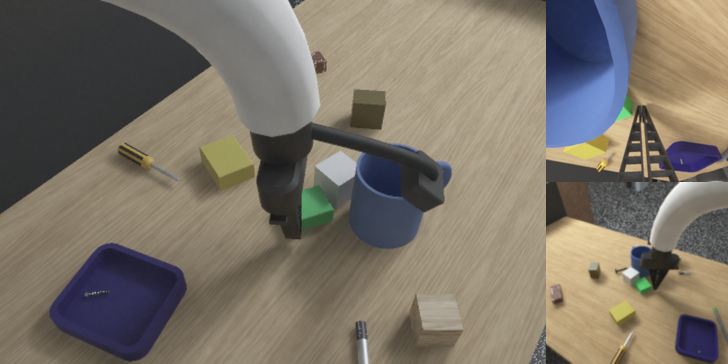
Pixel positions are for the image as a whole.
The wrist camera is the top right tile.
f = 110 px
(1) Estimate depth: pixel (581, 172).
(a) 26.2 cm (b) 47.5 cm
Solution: b
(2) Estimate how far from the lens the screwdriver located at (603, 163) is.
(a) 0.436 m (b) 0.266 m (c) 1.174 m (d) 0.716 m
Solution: b
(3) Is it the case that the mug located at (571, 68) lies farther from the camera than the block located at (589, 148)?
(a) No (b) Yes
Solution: a
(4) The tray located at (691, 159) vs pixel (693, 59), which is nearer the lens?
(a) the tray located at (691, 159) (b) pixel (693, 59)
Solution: b
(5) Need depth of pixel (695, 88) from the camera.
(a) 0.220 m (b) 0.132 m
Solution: b
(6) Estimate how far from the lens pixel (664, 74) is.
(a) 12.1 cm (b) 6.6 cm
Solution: a
